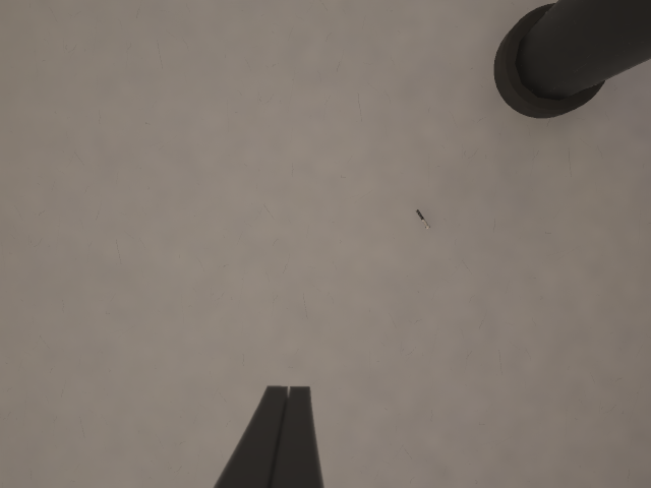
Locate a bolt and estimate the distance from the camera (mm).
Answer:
[423,220], 363 mm

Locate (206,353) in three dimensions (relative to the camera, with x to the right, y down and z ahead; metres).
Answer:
(-0.121, 0.111, 0.397)

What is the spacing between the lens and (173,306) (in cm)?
39.5

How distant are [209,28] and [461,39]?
0.23 m

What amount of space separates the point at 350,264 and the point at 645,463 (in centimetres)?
34.2

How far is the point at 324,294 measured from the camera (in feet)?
1.25

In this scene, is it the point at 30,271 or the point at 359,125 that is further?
the point at 30,271

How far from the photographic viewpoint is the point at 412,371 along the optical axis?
1.257 ft

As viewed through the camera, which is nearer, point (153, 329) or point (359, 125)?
point (359, 125)

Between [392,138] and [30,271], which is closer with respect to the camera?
[392,138]

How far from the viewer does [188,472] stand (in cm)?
41.3

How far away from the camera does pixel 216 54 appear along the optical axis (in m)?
0.36

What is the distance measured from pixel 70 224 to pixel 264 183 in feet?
0.67

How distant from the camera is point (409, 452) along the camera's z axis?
392 millimetres

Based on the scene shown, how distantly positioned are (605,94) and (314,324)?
33.6 cm

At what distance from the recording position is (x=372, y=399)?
0.39m

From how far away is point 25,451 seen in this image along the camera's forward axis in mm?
425

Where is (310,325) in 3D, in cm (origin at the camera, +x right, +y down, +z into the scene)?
(-1.5, 8.1, 38.6)
